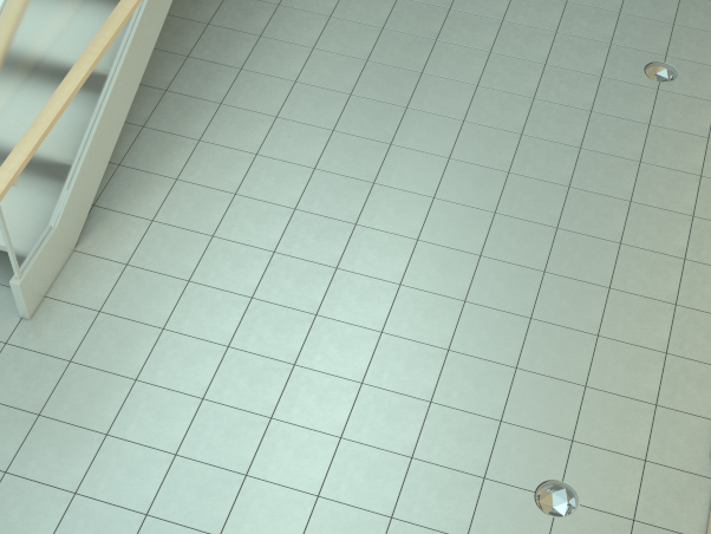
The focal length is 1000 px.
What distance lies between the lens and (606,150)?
5841 millimetres

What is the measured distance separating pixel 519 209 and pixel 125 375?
221cm

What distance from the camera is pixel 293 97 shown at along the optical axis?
6007 millimetres

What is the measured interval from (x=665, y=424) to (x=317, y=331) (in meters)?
1.63

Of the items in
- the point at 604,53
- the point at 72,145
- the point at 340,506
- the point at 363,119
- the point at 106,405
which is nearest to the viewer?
the point at 340,506

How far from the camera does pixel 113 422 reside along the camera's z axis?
171 inches

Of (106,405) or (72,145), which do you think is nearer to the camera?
(106,405)

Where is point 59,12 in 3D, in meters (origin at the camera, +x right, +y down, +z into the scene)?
(-1.24, -1.02, 4.60)

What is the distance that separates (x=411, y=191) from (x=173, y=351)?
1.60 meters

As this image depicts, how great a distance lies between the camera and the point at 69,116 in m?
4.84

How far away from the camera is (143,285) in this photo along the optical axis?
4.94 m

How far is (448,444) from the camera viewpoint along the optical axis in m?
4.38

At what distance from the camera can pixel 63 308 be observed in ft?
15.7

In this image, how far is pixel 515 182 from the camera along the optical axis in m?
5.62

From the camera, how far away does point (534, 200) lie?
5.53 m

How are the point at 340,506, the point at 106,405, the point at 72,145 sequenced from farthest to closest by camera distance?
the point at 72,145 → the point at 106,405 → the point at 340,506

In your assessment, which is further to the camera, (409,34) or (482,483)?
(409,34)

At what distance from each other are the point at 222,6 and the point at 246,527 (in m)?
3.61

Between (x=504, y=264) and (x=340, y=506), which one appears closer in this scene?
(x=340, y=506)

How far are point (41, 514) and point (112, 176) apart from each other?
6.75 ft

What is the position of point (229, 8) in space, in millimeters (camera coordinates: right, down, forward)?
(-755, -1457, 6556)

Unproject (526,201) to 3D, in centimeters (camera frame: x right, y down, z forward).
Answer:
(87, -31, 552)

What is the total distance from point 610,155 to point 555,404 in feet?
5.77
